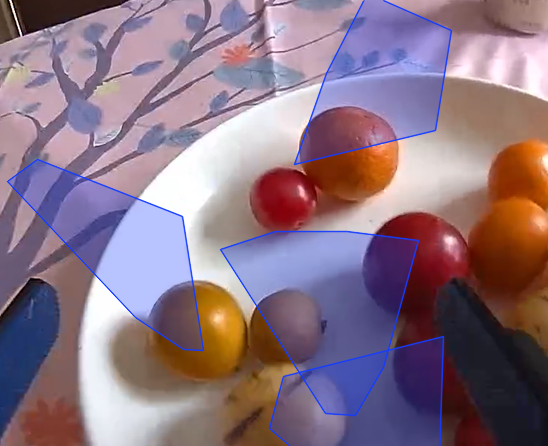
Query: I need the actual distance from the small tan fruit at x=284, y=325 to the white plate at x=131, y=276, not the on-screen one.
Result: 6.9 centimetres
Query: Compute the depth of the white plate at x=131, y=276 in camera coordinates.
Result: 18.6 centimetres
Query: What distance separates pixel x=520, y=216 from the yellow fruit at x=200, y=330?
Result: 12.6 centimetres
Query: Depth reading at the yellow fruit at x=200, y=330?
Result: 15.4 centimetres
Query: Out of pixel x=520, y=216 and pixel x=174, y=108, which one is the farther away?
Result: Pixel x=174, y=108
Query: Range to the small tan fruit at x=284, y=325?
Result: 16.0 centimetres
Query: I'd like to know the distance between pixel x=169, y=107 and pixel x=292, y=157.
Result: 12.4 centimetres
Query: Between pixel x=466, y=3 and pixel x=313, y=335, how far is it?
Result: 32.4 centimetres
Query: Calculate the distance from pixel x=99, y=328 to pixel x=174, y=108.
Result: 18.9 centimetres
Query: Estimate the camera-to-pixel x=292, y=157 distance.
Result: 23.3 centimetres
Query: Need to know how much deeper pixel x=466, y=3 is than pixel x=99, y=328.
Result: 17.4 centimetres
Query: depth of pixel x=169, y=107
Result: 31.2 centimetres
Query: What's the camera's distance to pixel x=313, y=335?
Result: 16.2 centimetres
